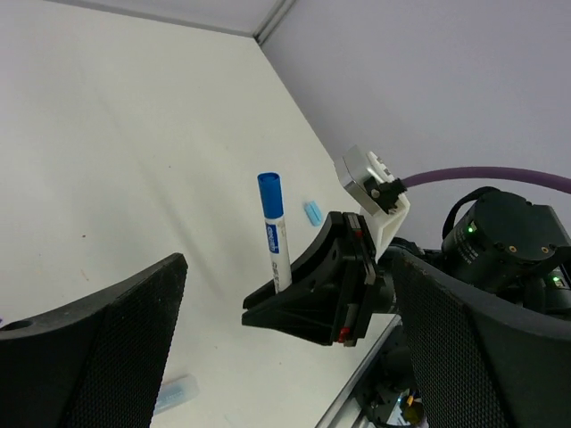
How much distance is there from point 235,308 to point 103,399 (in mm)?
385

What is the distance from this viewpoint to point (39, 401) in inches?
2.56

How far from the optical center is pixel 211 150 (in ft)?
1.866

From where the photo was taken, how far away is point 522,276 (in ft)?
0.807

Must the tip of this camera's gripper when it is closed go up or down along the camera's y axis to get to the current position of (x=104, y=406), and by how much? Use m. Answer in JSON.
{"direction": "down", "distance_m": 0.028}

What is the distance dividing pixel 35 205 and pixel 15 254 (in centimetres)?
5.7

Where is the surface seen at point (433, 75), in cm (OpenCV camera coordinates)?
(28.8, -28.3, 70.1)

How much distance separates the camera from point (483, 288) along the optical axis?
0.806 feet

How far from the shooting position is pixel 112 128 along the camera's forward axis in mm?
466

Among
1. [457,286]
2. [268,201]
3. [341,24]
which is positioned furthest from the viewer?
[341,24]

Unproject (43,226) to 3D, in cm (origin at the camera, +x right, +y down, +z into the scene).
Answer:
(-25.5, 1.2, 35.6)

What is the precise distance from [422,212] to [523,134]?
0.810 ft

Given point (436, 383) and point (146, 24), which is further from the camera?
point (146, 24)

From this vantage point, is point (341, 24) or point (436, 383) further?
point (341, 24)

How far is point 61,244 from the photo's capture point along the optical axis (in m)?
0.359

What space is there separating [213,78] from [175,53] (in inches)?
3.09

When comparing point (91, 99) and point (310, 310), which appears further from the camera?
point (91, 99)

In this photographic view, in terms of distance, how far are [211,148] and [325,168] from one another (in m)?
0.291

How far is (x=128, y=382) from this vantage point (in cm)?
9.7

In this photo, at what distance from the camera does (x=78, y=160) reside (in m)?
0.415

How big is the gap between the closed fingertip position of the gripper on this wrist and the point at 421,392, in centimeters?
7.0

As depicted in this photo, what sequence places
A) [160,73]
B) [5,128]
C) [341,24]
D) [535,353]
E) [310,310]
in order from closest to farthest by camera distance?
[535,353] < [310,310] < [5,128] < [160,73] < [341,24]

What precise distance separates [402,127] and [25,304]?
71.7cm

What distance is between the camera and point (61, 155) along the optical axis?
40.3cm

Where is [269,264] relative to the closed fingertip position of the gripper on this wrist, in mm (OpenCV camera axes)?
(-30, 56, 387)

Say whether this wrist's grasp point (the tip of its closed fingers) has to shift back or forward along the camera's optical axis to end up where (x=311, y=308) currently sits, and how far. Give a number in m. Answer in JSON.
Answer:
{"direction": "forward", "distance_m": 0.131}

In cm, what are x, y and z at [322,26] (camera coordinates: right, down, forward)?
(7.4, -44.0, 80.6)
